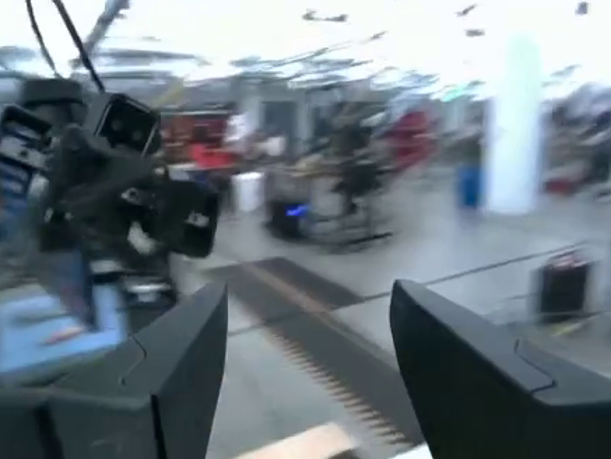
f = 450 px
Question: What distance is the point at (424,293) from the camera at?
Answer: Along the camera's viewing axis, the point at (424,293) is 0.3 ft out.

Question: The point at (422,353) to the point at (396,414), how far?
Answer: distance from the point at (422,353) to the point at (396,414) is roughly 7.0 ft

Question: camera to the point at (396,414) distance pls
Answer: The image puts the point at (396,414) at a depth of 6.7 ft.

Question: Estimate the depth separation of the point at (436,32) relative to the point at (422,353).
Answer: Behind the point at (422,353), at a greater camera distance, sits the point at (436,32), by 14.1 ft.

